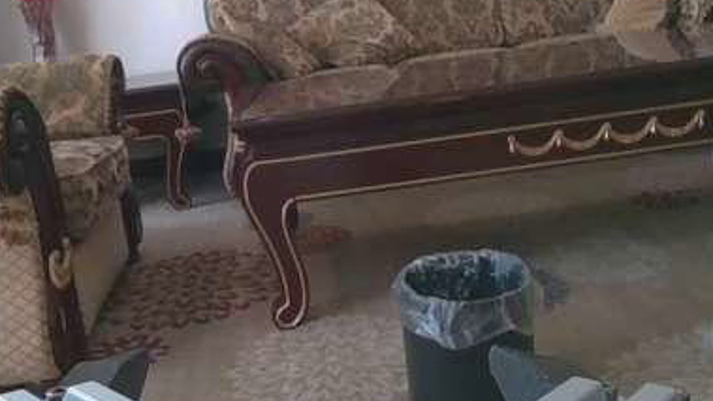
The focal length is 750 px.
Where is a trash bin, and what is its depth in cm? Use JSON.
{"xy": [465, 304], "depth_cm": 114.9}
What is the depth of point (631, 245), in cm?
199.6
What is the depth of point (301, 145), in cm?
167.0
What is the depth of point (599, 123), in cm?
168.3
